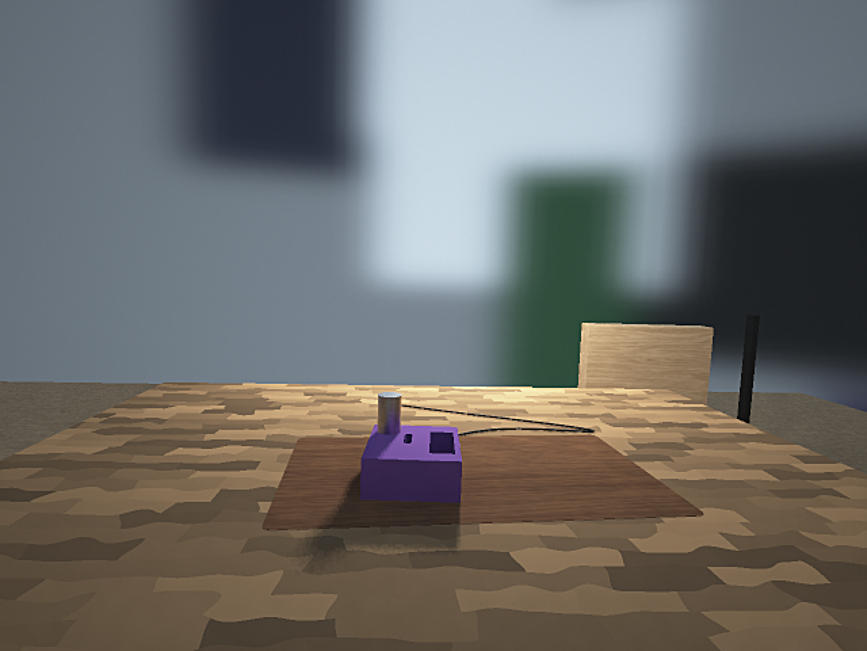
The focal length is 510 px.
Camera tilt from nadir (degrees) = 84
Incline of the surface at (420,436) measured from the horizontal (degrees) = 0
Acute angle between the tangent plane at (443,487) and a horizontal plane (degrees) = 90
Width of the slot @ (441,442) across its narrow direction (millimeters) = 33
